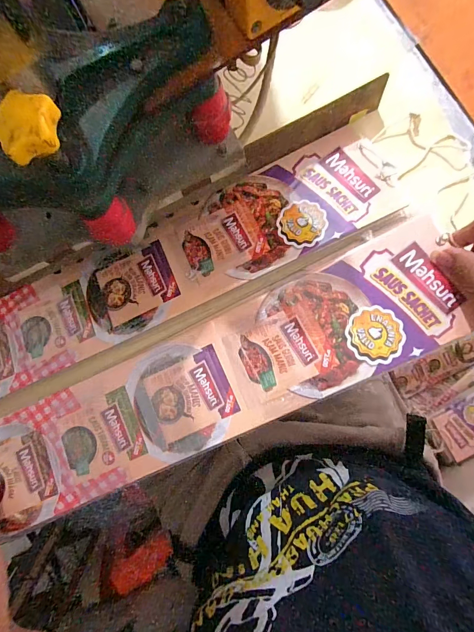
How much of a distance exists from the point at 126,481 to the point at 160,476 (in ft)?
0.559

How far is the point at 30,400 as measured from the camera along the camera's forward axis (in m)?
0.357

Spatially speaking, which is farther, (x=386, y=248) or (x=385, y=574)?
(x=386, y=248)

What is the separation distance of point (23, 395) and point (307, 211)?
382 mm

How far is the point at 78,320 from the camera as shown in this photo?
37.2cm

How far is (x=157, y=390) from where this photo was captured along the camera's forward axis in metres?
0.346

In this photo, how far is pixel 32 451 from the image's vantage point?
344mm

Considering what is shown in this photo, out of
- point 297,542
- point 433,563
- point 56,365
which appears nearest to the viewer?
point 433,563

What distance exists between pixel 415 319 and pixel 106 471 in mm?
350

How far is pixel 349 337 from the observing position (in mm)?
326

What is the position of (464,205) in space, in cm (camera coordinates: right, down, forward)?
(23.7, -11.5, 35.8)

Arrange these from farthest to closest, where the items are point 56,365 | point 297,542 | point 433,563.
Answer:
point 56,365
point 297,542
point 433,563

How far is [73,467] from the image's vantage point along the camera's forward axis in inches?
13.30

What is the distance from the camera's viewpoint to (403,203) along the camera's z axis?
34.7cm

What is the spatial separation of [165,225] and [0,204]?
0.162 meters

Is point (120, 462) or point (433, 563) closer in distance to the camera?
point (433, 563)

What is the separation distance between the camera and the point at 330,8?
0.408m

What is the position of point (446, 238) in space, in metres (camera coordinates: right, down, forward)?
(0.201, -0.074, 0.327)

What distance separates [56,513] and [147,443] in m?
0.124

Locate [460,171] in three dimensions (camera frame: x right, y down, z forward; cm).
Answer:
(23.6, -15.3, 36.6)

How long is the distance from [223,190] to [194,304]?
0.459ft

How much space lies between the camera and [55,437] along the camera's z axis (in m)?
0.345

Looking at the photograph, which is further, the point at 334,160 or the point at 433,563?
the point at 334,160
